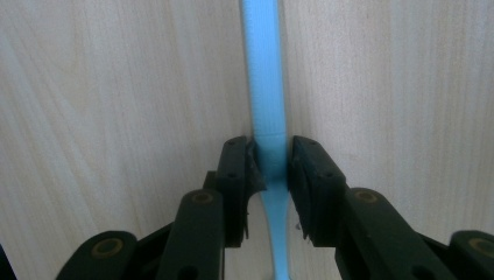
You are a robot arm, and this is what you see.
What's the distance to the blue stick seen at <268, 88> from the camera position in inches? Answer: 4
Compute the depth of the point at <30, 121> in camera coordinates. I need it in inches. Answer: 4
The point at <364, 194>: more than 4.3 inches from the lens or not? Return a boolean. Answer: false
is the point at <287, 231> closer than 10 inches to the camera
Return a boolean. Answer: true
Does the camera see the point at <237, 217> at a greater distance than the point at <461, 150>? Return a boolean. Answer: false
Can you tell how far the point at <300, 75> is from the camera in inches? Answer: 4
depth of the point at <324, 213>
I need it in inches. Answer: 3
